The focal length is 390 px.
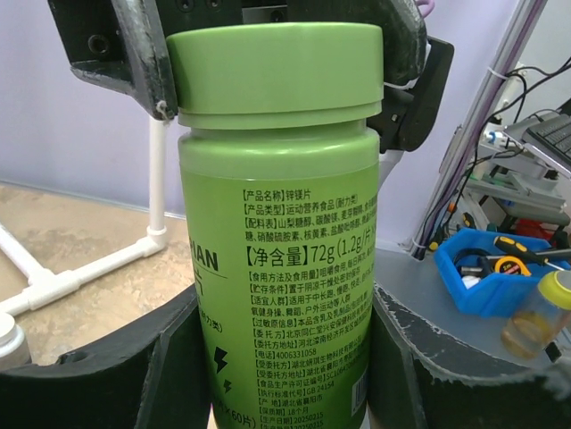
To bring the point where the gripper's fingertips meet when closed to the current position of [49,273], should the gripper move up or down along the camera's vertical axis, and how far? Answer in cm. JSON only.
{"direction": "down", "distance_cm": 6.5}

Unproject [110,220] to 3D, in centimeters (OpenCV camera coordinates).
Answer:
(-34.6, 1.2, 78.5)

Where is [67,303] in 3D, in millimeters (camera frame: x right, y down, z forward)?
(-331, 135, 603)

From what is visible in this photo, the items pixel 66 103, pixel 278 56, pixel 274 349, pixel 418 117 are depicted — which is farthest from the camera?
pixel 66 103

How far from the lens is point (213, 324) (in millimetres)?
96

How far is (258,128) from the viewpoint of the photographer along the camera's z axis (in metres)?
0.074

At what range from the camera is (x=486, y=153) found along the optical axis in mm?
739

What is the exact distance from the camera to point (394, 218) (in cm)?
85.7

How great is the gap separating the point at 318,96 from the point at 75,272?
0.649 metres

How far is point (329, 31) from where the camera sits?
0.071 metres

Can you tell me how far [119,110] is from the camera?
0.779m

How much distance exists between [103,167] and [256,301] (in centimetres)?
86.5

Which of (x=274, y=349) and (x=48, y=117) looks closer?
(x=274, y=349)

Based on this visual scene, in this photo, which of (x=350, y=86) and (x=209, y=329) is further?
(x=209, y=329)

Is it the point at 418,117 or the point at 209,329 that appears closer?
the point at 209,329

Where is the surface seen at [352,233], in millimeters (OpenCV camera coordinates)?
(16, 4, 88)

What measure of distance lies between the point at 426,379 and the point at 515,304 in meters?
0.766

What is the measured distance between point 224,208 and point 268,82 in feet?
0.090

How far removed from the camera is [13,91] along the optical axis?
77.5cm

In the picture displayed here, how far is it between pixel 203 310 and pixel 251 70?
6.0cm

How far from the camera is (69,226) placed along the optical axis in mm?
746

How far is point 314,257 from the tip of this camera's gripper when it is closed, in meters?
0.066

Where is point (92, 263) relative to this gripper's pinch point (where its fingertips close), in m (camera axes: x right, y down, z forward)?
(-0.315, 0.054, 0.496)

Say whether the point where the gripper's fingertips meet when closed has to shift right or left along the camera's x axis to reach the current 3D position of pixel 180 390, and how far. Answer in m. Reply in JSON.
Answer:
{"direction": "left", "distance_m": 0.028}

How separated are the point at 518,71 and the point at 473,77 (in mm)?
80

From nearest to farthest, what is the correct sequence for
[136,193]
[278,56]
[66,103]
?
[278,56]
[66,103]
[136,193]

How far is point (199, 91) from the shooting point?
77 millimetres
